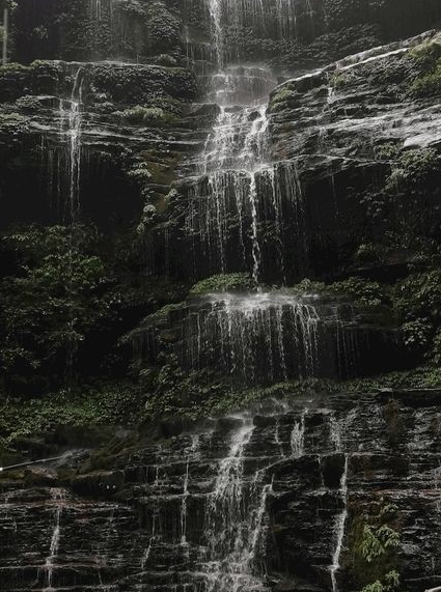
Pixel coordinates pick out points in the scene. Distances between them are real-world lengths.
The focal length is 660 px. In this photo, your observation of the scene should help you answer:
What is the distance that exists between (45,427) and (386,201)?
7857 millimetres

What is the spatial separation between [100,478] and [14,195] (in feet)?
25.4

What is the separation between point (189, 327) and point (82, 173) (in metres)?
4.70

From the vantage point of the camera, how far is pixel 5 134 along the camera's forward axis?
45.6ft

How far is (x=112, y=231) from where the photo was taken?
15.1m

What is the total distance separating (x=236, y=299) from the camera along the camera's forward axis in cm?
1262

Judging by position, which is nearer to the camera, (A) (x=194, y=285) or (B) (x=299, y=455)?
(B) (x=299, y=455)

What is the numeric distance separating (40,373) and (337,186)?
23.9 feet

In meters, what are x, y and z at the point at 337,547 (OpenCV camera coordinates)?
(1.28, 2.76, 7.57)

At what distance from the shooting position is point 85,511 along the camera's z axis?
8.80 meters

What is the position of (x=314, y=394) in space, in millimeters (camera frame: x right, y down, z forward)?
(1545, 1608, 11144)

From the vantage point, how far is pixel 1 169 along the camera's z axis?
46.5ft

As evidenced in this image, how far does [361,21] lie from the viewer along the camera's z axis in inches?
713

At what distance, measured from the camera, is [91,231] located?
15082 millimetres

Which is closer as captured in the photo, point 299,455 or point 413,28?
point 299,455

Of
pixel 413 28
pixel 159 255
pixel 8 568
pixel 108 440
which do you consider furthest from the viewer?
pixel 413 28

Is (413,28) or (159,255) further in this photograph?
(413,28)

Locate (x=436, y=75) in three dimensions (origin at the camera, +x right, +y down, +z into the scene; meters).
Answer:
(4.51, -4.64, 13.80)

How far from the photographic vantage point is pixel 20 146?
13974mm

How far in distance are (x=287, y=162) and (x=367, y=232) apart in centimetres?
217

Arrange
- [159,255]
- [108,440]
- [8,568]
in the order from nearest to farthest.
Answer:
[8,568], [108,440], [159,255]

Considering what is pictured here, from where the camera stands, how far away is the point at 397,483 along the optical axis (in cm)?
784

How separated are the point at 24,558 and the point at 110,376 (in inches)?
236
